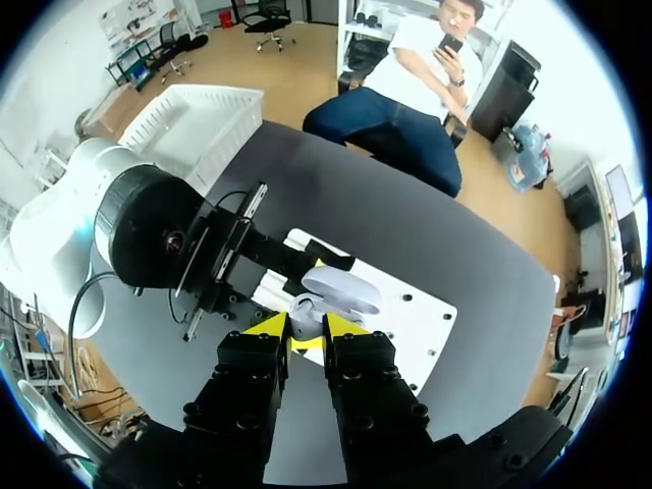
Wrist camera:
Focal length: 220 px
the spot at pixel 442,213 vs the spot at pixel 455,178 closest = The spot at pixel 442,213
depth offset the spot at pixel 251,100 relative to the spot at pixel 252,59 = -145 cm
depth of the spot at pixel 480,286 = 29 cm
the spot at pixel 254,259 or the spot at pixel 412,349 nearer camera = The spot at pixel 254,259
